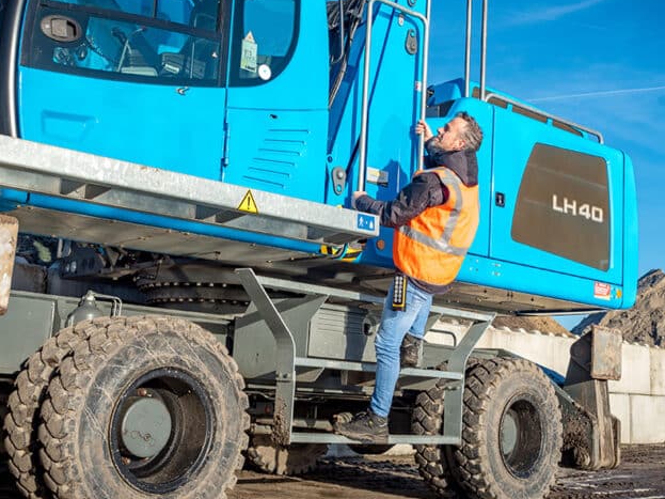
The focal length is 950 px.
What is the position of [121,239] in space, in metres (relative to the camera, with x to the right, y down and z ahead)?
(-1.23, -0.06, 5.49)

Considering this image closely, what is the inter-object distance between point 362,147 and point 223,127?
1105 mm

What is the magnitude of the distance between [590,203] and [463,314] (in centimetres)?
167

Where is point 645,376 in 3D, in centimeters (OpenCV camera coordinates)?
(550, 223, 1678)

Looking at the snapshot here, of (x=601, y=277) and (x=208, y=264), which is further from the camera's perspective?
(x=601, y=277)

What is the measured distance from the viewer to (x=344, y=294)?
6.19 meters

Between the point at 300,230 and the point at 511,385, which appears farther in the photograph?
the point at 511,385

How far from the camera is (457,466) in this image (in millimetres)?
7004

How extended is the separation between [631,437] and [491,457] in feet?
33.8

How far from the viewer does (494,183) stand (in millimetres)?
6963

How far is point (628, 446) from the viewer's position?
52.7 feet

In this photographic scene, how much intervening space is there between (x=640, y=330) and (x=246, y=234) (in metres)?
28.2

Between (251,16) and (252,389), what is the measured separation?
8.22ft

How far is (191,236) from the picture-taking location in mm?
5399

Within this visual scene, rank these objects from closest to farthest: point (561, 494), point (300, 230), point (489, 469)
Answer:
point (300, 230)
point (489, 469)
point (561, 494)

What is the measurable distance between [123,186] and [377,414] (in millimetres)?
2453

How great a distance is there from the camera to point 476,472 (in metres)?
6.90

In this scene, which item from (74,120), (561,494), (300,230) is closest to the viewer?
(74,120)

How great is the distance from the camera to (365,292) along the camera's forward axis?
717 cm

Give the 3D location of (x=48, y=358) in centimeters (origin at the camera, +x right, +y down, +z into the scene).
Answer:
(-145, 55, 483)

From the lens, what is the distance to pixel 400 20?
6679mm

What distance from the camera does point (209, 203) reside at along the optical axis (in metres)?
4.96

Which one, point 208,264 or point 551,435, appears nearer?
point 208,264
